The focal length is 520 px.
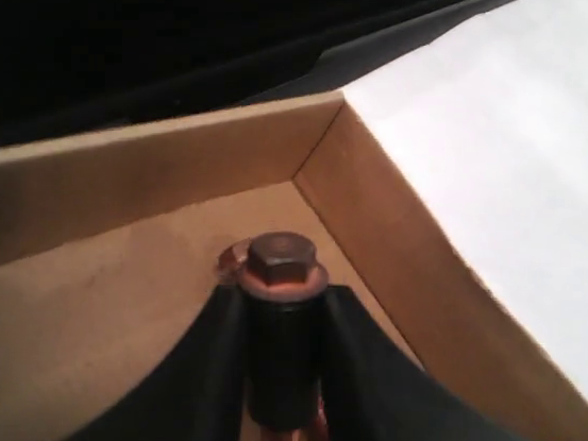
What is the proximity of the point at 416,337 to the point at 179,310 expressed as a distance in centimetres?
8.3

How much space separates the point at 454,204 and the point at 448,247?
104mm

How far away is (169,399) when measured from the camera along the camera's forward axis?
7.5 centimetres

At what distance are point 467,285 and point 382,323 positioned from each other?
0.043 metres

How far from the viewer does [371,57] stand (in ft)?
1.022

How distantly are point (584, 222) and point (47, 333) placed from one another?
28.5 cm

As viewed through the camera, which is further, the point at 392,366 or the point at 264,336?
the point at 264,336

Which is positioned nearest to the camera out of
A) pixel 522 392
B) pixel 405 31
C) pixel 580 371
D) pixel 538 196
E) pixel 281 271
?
pixel 281 271

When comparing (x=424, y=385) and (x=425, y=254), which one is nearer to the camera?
(x=424, y=385)

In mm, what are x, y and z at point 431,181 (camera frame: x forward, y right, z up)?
(262, 68, 20)

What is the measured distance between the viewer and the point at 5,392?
130 mm

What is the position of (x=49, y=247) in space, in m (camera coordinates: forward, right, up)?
(0.151, -0.070, -0.008)

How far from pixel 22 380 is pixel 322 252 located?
108mm

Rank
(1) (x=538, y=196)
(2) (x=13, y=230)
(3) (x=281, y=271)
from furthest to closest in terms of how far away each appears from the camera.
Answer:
(1) (x=538, y=196)
(2) (x=13, y=230)
(3) (x=281, y=271)

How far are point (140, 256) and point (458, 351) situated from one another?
0.105 m

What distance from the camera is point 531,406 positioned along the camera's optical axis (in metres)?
0.157

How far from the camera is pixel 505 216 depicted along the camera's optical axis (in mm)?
276

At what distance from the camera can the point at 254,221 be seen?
0.632 ft

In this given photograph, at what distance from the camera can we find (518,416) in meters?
0.162

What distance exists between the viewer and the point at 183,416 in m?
0.070

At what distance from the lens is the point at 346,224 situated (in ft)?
0.648

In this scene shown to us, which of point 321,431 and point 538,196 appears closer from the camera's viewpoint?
point 321,431

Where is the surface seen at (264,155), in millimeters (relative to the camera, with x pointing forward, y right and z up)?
(182, -10, 23)
